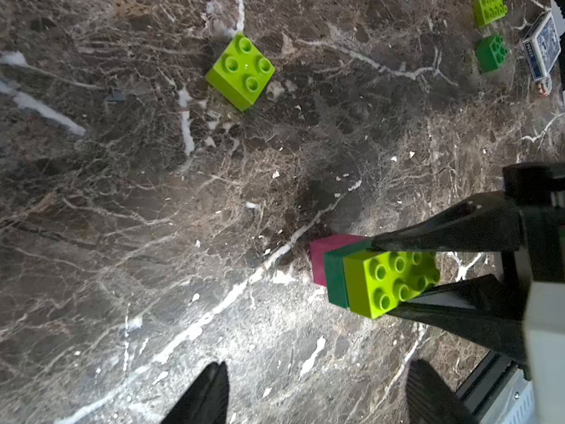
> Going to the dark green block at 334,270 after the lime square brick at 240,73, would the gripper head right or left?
right
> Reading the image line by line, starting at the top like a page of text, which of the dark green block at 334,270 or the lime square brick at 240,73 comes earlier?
the lime square brick
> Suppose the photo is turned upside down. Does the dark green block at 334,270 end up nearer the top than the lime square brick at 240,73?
yes
